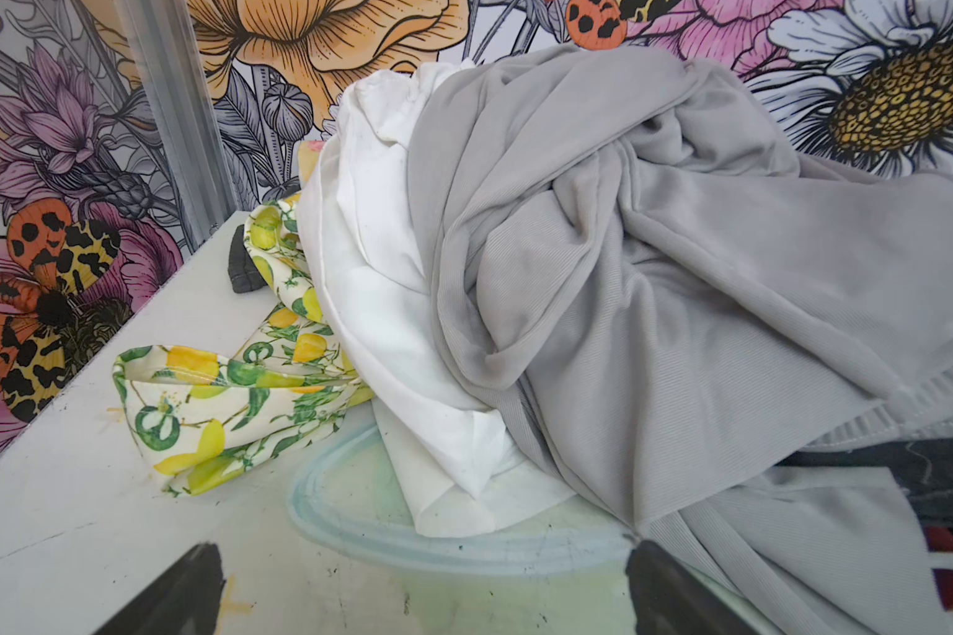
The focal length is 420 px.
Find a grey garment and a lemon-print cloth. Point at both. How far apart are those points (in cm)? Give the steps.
Grey garment: pixel (782, 534), depth ≈ 17.9 cm
Lemon-print cloth: pixel (216, 413), depth ≈ 17.1 cm
Gap across the image ≈ 24.4 cm
Depth gap = 17.9 − 17.1 = 0.8 cm
Straight-line distance = √(gap across the image² + depth gap²) = √(24.4² + 0.8²) = 24.4 cm
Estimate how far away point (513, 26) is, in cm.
35.3
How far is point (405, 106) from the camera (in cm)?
28.6
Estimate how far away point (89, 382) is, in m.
0.265
